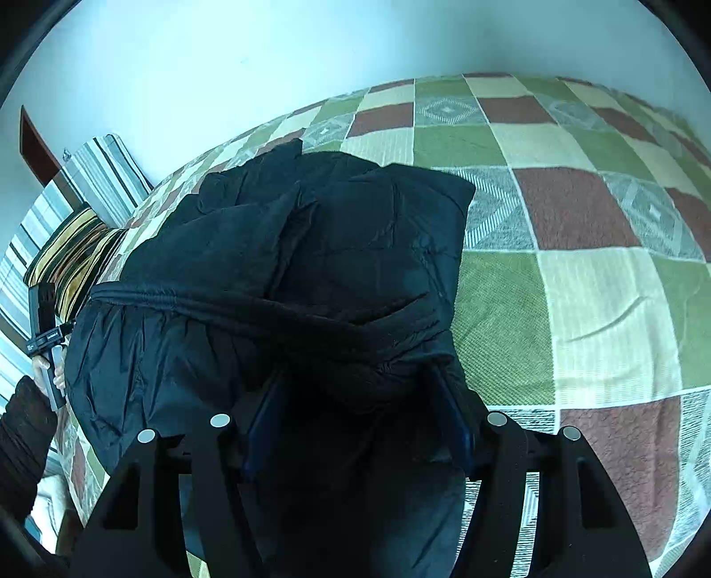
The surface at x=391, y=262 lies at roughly 0.153 m from the camera.
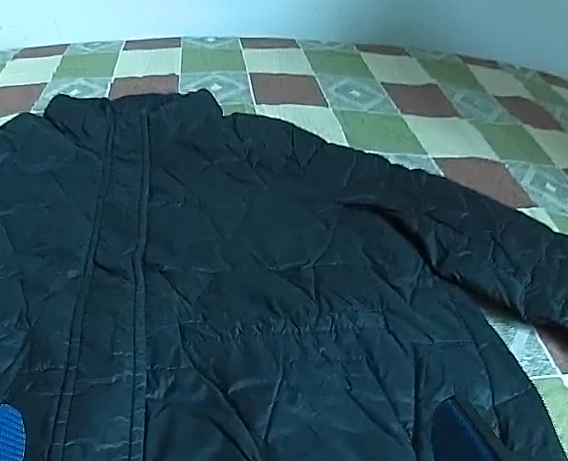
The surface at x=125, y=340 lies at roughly 0.313 m from the camera.
